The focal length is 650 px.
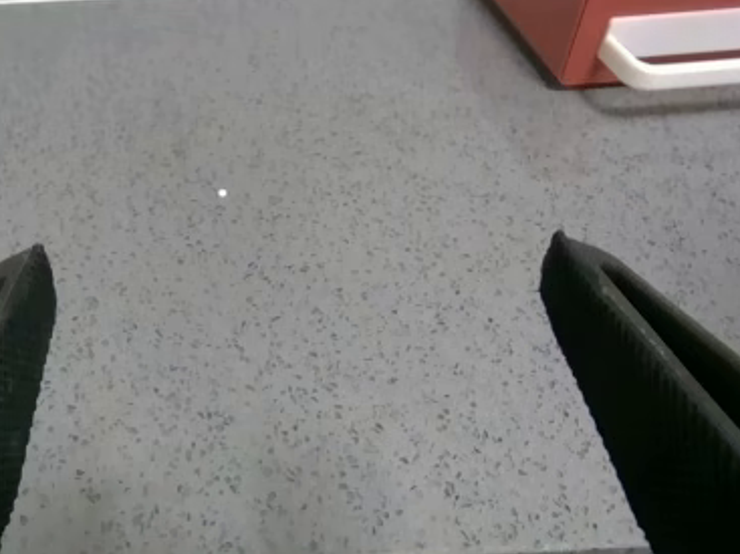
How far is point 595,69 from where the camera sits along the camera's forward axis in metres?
0.52

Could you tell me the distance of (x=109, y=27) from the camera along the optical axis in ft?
1.86

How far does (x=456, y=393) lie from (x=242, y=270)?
0.13m

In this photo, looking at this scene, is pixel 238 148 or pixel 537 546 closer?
pixel 537 546

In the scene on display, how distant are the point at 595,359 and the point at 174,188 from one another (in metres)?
0.34

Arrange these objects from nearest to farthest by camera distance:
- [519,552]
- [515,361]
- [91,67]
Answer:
[519,552] < [515,361] < [91,67]

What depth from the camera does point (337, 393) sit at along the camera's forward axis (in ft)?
1.01

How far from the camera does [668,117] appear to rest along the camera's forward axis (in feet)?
1.68

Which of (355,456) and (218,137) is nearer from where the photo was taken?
(355,456)

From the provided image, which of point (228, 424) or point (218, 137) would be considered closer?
point (228, 424)

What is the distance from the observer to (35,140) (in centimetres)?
43.3

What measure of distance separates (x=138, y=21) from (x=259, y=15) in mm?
112

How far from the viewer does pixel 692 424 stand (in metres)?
0.09

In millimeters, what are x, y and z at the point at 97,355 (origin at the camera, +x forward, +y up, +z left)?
(308, -39, 136)

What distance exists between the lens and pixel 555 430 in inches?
12.24

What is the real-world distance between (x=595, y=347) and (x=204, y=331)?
0.813ft

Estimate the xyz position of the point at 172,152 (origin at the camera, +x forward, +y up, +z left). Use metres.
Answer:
(0.436, 0.087, 0.137)

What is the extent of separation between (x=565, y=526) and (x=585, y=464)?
33 millimetres

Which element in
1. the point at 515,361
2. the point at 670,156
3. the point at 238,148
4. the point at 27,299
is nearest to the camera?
the point at 27,299

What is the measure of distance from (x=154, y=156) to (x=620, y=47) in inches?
12.91

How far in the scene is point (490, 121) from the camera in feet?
1.62

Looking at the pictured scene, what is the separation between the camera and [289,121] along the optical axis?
18.60 inches

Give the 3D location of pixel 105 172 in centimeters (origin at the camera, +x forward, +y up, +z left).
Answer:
(41.3, 7.1, 17.6)
